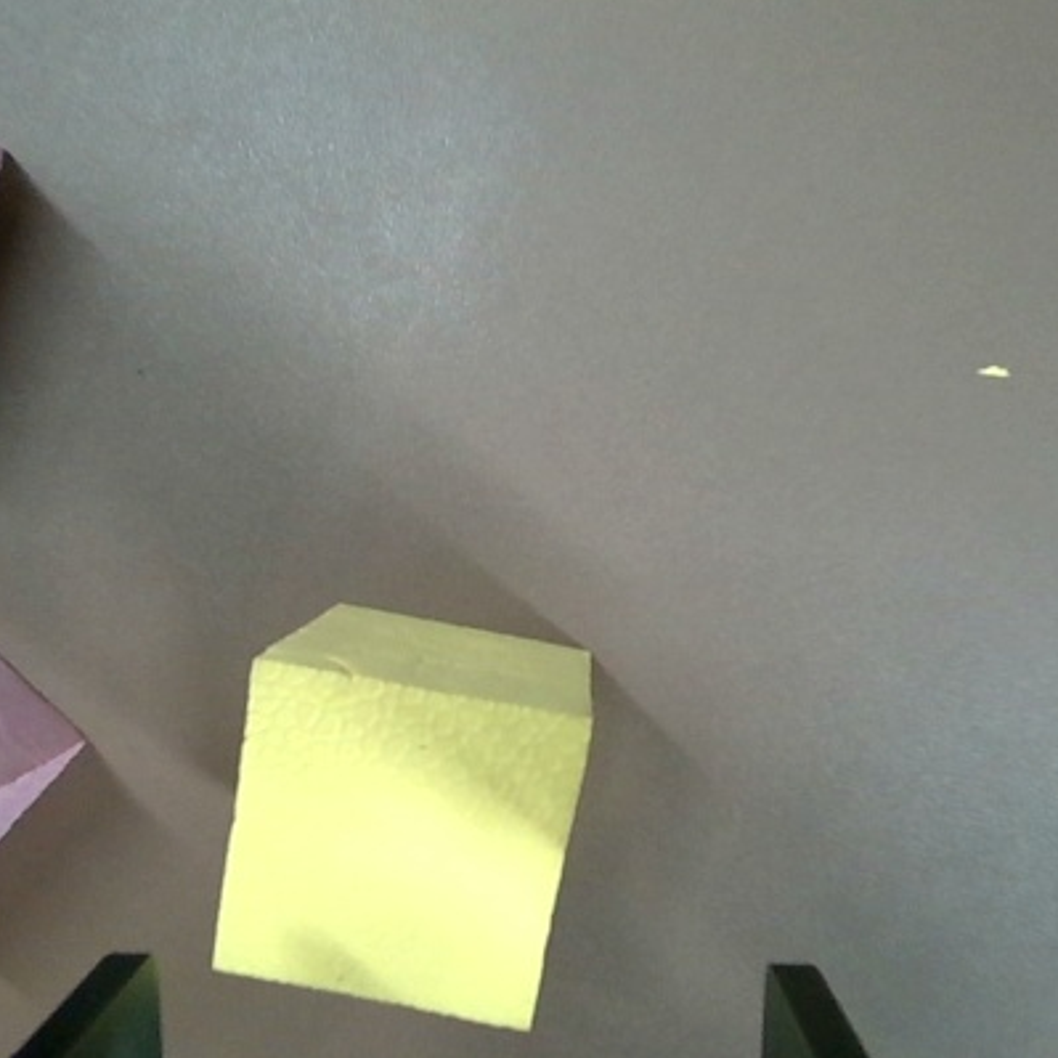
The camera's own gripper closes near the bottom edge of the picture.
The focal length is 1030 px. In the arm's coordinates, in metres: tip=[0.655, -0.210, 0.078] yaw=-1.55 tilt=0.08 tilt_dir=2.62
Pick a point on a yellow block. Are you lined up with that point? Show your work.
Yellow block: at (407, 818)
Spot straight below the gripper: (474, 959)
Gap right in the image ~ -0.011 m
Gap up in the image ~ 0.026 m
Image right, in the arm's axes = (cos(yaw), sin(yaw)) = (cos(-1.55), sin(-1.55)) = (0.021, -1.000)
Image up, in the arm's axes = (-sin(yaw), cos(yaw)) = (1.000, 0.021)
Move = gap right * image right + gap up * image up = -0.011 * (0.021, -1.000) + 0.026 * (1.000, 0.021) = (0.026, 0.012) m
New position = tip + move = (0.655, -0.210) + (0.026, 0.012) = (0.681, -0.198) m
Length of the move = sqrt(0.026**2 + 0.012**2) = 0.029 m
Lined up (within 0.02 m)? 0.029 >= 0.02, so no
